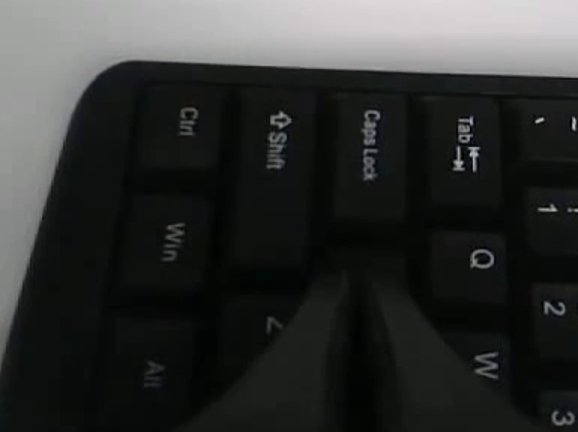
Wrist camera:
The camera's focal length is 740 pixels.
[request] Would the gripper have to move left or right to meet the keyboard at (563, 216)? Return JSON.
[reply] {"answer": "right"}
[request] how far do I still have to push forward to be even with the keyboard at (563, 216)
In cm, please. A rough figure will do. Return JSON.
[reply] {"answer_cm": 3}
